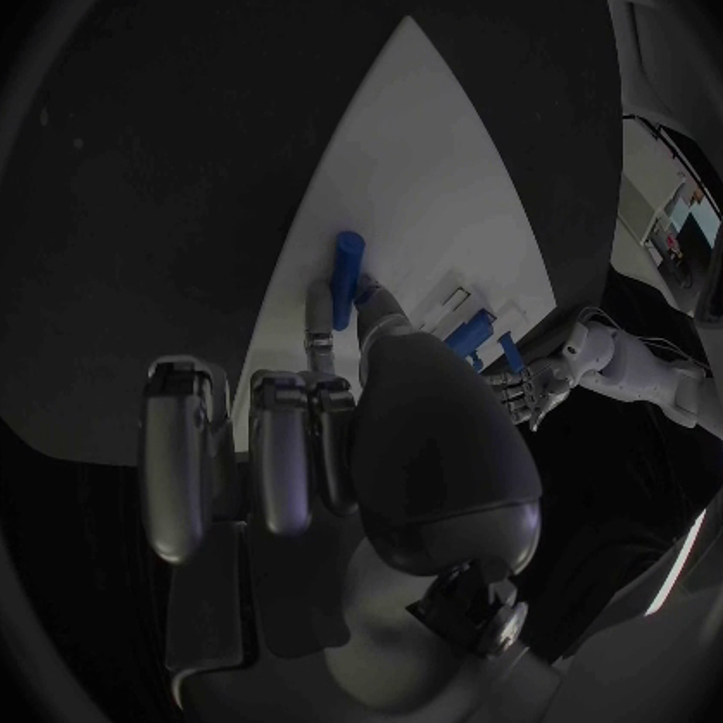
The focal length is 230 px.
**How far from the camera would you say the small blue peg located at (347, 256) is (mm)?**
107 millimeters

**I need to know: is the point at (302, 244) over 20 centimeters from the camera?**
no

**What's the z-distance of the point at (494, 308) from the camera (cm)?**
21.6 centimeters

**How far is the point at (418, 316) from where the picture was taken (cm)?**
17.8 centimeters

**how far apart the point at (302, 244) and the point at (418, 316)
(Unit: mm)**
104 millimeters

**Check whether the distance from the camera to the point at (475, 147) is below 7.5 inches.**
yes

